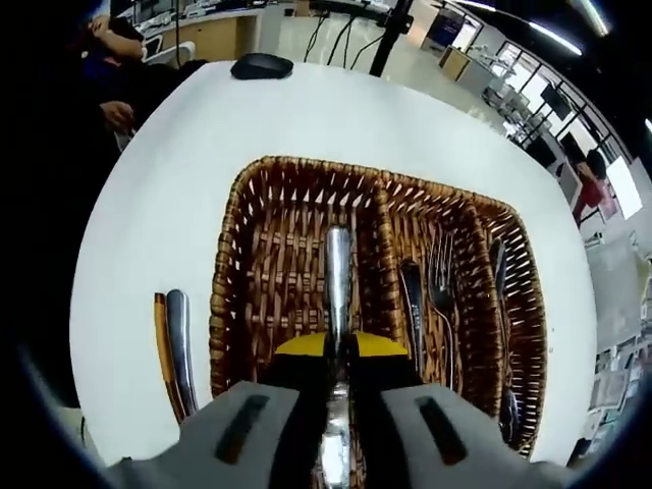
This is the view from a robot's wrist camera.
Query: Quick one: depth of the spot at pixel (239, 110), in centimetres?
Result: 20.8 cm
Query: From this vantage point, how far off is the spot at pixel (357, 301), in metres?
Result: 0.142 m
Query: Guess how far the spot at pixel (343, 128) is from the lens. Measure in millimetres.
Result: 228 mm
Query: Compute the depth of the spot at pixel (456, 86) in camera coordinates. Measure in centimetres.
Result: 331.9 cm
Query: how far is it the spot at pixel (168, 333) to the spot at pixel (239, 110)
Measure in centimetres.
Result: 24.4 cm
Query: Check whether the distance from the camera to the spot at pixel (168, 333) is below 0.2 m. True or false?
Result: True
